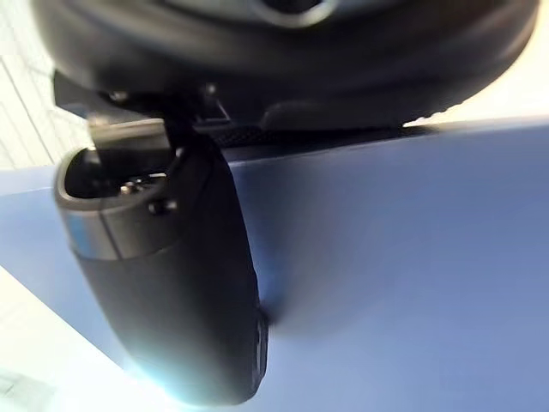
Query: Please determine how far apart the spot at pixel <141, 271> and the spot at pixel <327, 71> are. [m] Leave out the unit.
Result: 0.052
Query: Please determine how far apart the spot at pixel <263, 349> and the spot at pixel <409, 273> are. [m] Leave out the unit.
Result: 0.064
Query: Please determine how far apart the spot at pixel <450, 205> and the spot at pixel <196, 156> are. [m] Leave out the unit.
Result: 0.084
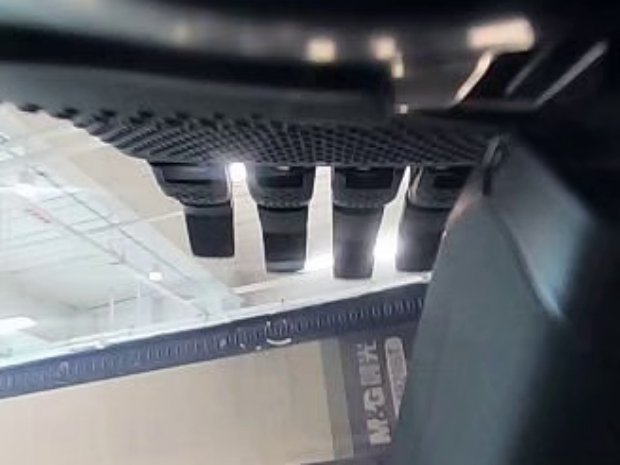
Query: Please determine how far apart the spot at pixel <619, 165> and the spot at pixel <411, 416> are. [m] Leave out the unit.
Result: 0.035
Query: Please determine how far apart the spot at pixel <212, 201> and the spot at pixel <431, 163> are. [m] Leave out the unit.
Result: 0.093
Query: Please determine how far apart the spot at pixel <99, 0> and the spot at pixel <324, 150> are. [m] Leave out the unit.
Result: 0.033
